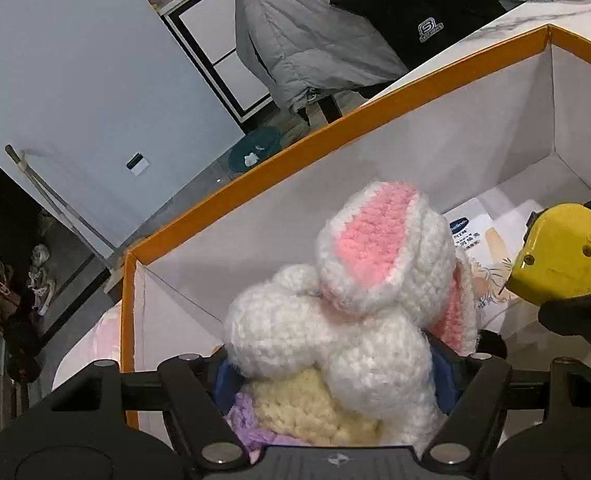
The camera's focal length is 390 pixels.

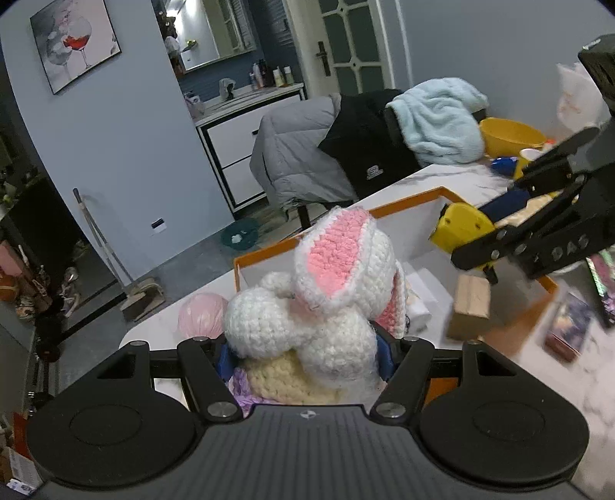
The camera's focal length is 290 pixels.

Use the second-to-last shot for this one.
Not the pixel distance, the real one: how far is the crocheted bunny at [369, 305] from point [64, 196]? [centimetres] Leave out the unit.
175.4

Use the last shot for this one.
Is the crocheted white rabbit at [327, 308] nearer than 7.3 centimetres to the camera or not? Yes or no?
No

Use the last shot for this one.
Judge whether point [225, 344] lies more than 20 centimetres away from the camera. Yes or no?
No

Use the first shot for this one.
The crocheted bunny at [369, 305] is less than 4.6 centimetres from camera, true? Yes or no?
No

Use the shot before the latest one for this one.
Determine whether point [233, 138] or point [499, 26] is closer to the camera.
point [499, 26]

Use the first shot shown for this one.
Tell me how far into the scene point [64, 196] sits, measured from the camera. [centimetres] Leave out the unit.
149.5

